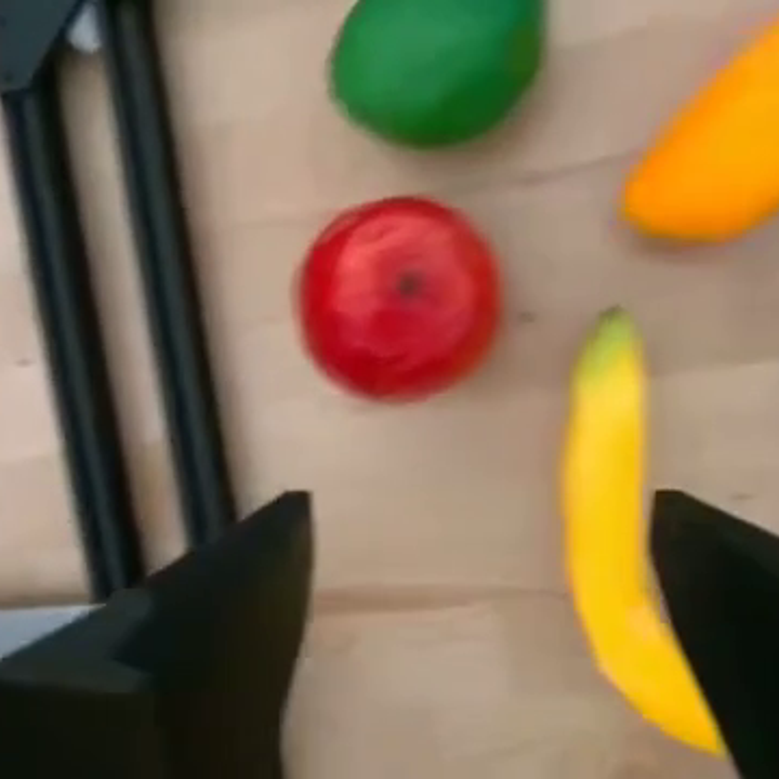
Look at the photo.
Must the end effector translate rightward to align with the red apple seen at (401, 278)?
No.
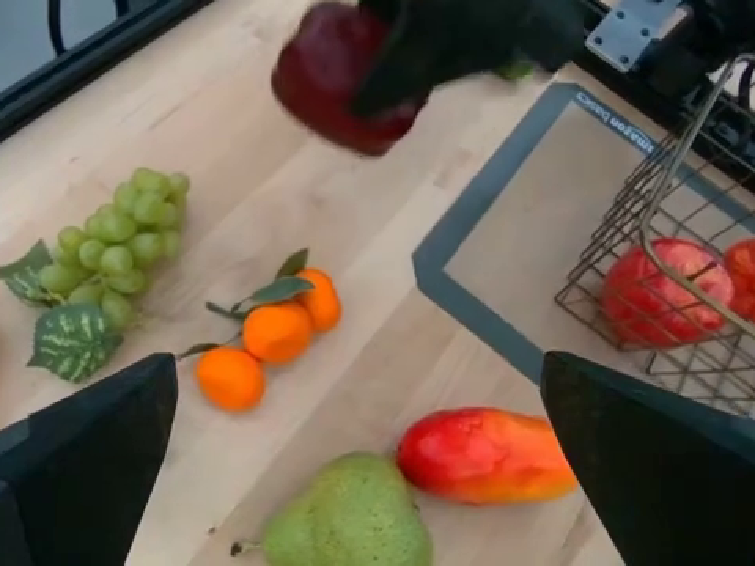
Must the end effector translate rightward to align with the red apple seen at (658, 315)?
Yes.
